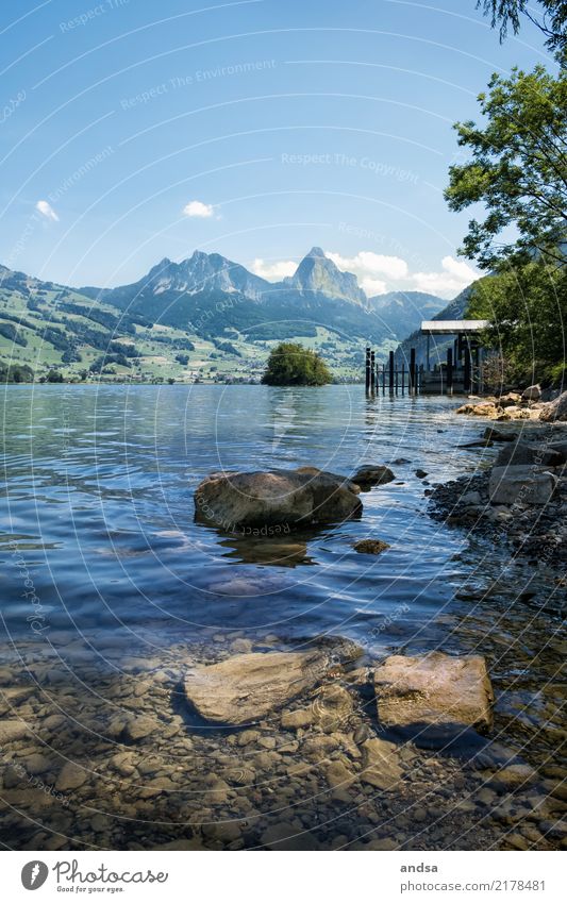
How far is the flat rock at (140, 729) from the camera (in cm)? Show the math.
Edges: (122, 729), (158, 729)
True span ≈ 32.6 cm
Span in the image = 158 - 122 = 36 px
Focal length ≈ 600 px
Distance = focal length * true span / span in the image = 600 * 32.6 / 36 = 543.3 cm
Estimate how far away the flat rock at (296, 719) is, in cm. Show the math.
Edges: (280, 723), (312, 716)
True span ≈ 31.1 cm
Span in the image = sqrt((312 - 280)^2 + (723 - 716)^2) = 33 px
Distance = focal length * true span / span in the image = 600 * 31.1 / 33 = 565.5 cm
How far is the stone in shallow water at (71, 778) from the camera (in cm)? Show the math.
Edges: (57, 777), (88, 777)
True span ≈ 24.9 cm
Span in the image = 88 - 57 = 31 px
Distance = focal length * true span / span in the image = 600 * 24.9 / 31 = 481.9 cm
